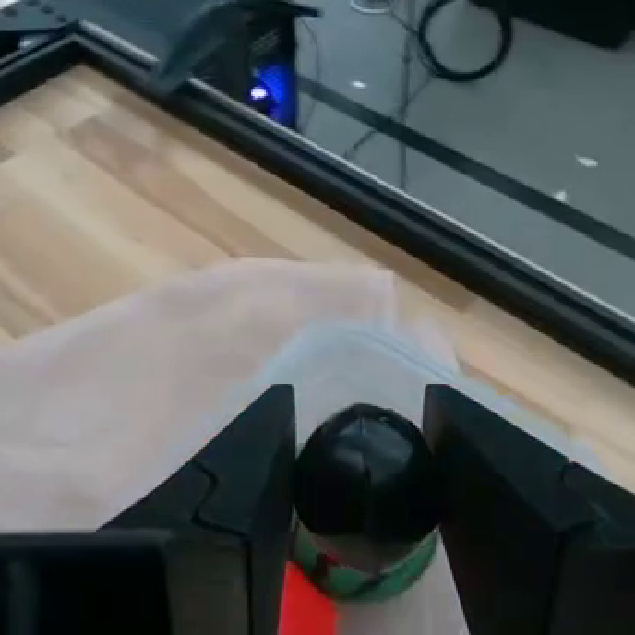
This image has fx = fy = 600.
Query: If I'm looking through this camera, how far away is the small dark ball, in cm? Answer in a sentence.
Result: I'd estimate 8.9 cm.
Query: How wide should I open the fingers to get around the small dark ball, in cm? Tell me briefly.
Result: About 2.3 cm, judging by the image.
